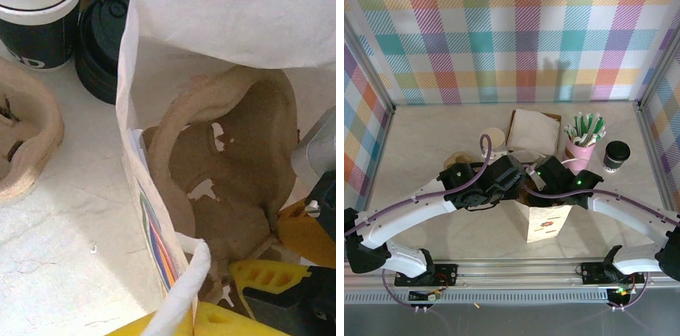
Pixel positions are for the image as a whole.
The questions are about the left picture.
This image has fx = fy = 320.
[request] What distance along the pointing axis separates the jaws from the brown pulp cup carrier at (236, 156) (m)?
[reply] Looks like 0.132 m.
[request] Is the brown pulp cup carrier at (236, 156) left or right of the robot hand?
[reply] My answer: right.
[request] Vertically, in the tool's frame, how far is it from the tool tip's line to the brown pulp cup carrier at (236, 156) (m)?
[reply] A correction of 0.005 m up.
